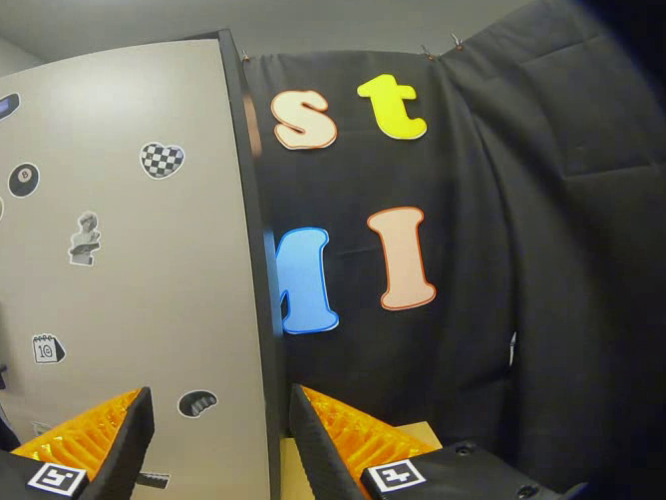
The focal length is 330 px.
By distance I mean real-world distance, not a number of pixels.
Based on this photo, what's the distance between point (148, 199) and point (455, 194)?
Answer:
~865 mm
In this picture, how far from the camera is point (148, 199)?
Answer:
~264 mm
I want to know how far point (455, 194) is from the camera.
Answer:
~913 mm
